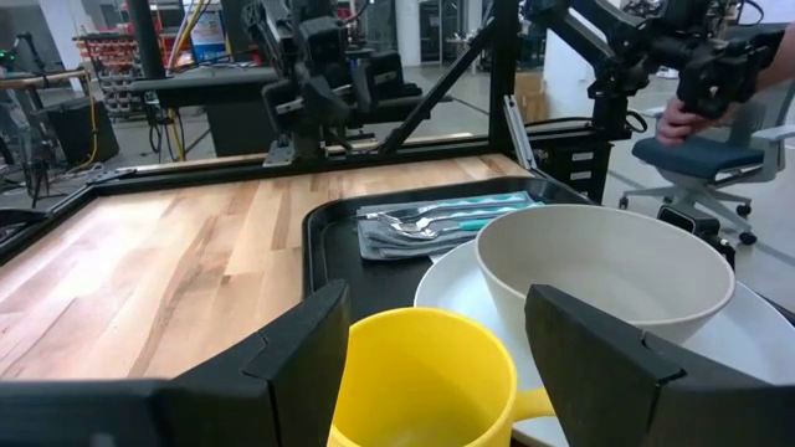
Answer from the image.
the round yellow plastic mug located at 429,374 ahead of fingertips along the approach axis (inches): 3.9
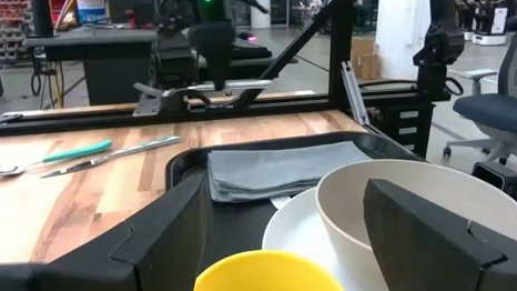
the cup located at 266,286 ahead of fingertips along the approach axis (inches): 3.7
